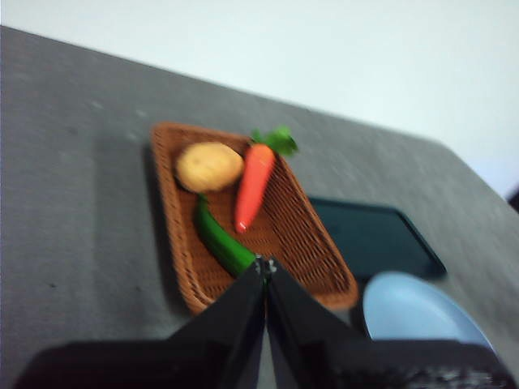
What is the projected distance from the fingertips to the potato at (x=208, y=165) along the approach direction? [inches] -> Around 12.8 in forward.
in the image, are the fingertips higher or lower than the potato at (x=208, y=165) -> The fingertips are lower in the image.
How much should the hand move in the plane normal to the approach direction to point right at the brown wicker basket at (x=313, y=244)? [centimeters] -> It's 5.8 cm right and 13.9 cm down in the gripper's frame.
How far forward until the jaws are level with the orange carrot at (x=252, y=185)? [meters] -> Looks like 0.336 m.
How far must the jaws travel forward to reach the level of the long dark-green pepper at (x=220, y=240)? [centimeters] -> 24.5 cm or so.
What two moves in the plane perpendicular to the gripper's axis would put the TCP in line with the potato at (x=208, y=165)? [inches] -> The alignment correction needed for the potato at (x=208, y=165) in the tool frame is 2.8 in left and 2.1 in down.
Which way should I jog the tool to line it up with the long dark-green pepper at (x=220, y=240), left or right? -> Left, that's it.
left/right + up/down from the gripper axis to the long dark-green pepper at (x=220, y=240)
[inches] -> Move 1.9 in left and 4.6 in down.
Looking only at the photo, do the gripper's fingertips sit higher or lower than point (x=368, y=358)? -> The gripper's fingertips are higher in the photo.
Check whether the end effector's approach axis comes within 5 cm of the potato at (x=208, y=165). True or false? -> False
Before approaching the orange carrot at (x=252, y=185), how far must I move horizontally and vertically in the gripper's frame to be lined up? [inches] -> The sideways and vertical offset from the gripper's axis to the orange carrot at (x=252, y=185) is 0.7 in left and 3.3 in down.
